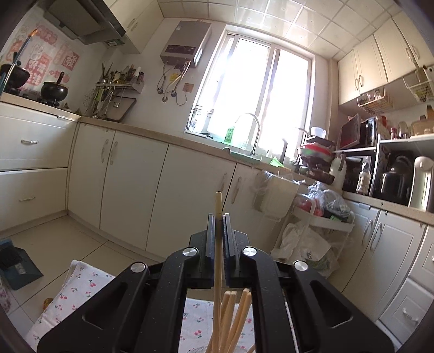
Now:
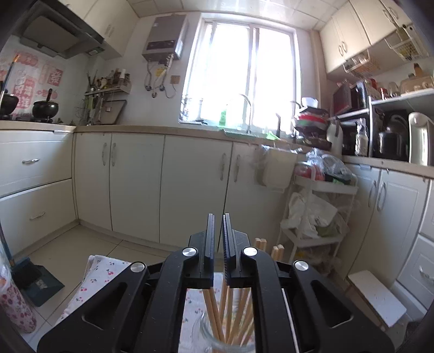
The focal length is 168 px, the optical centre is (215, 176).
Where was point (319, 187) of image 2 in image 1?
[316, 222]
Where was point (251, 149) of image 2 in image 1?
[253, 173]
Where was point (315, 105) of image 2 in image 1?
[323, 136]
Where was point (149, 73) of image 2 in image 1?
[164, 76]
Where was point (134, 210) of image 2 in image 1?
[125, 213]
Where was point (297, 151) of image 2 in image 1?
[300, 182]
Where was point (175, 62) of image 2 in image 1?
[192, 70]
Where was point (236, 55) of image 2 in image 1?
[253, 73]
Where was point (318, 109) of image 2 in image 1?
[325, 140]
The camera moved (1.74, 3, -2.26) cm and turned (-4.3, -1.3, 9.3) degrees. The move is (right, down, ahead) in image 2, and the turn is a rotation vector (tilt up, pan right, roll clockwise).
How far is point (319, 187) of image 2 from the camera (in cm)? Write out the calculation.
Match in image 1: (316, 222)
Lens distortion: too large to triangulate
Estimated depth ≈ 63.0 cm
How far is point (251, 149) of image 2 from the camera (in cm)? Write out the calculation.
Match in image 1: (253, 173)
Lens distortion: small
Without the rotation = (253, 173) rotated by (4.3, 1.3, -9.3) degrees = (255, 154)
Disparity in y = 154 - 149 = 5 px, too small to triangulate
Estimated depth ≈ 86.7 cm
